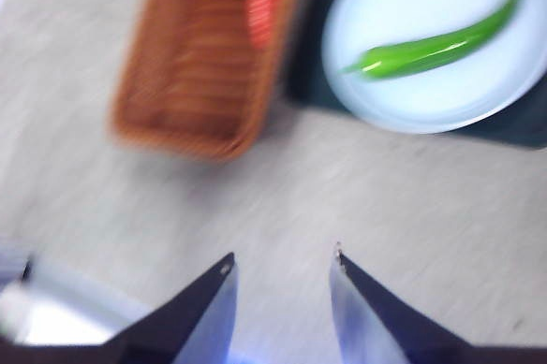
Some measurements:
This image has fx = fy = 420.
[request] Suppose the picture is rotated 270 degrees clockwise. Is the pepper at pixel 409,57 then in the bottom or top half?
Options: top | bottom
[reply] top
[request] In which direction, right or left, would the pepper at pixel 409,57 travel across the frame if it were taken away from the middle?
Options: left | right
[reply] right
